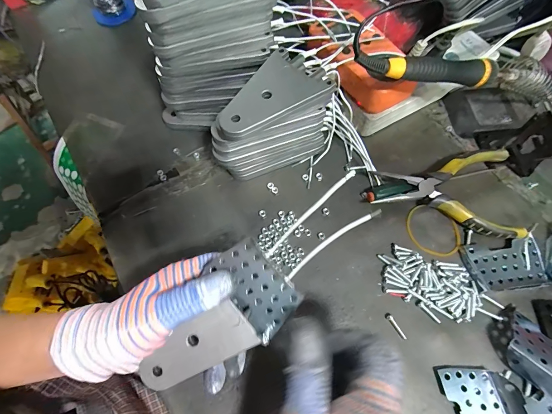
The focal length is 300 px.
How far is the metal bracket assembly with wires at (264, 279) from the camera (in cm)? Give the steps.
Edges: (353, 168), (162, 390)
Real span ≈ 22.1 cm
Span in the image = sqrt((353 - 162)^2 + (390 - 168)^2) = 293 px
Depth = focal length * real span / span in the image = 300 * 22.1 / 293 = 22.6 cm
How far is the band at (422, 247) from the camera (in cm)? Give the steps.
Edges: (405, 218), (460, 246)
Real span ≈ 6.2 cm
Span in the image = sqrt((460 - 405)^2 + (246 - 218)^2) = 62 px
Depth = focal length * real span / span in the image = 300 * 6.2 / 62 = 30.0 cm
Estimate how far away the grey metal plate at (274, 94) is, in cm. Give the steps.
Edges: (296, 63), (229, 139)
Real span ≈ 8.9 cm
Span in the image = sqrt((296 - 229)^2 + (139 - 63)^2) = 101 px
Depth = focal length * real span / span in the image = 300 * 8.9 / 101 = 26.4 cm
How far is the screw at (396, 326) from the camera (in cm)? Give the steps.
Edges: (386, 313), (406, 339)
Real span ≈ 3.0 cm
Span in the image = sqrt((406 - 386)^2 + (339 - 313)^2) = 33 px
Depth = focal length * real span / span in the image = 300 * 3.0 / 33 = 27.3 cm
